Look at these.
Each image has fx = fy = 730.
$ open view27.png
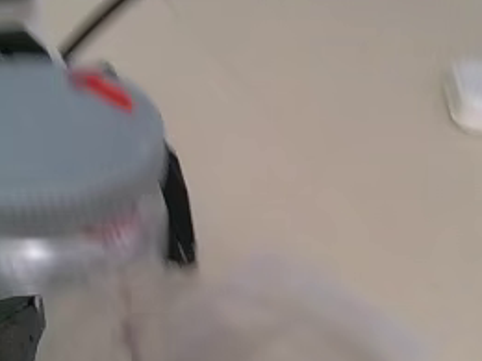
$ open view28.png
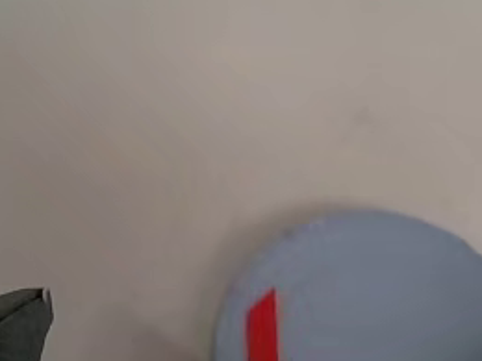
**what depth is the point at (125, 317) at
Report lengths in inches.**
4.8 in, roughly.

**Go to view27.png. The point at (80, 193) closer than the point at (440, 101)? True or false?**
True

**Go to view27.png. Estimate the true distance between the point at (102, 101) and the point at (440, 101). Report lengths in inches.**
They're about 21.9 in apart.

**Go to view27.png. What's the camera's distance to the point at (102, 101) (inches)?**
Close to 6.0 in.

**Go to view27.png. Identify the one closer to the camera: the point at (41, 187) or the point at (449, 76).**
Closer: the point at (41, 187)

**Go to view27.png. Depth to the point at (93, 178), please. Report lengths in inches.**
That's 5.1 in.

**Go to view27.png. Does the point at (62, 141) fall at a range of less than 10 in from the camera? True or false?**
True

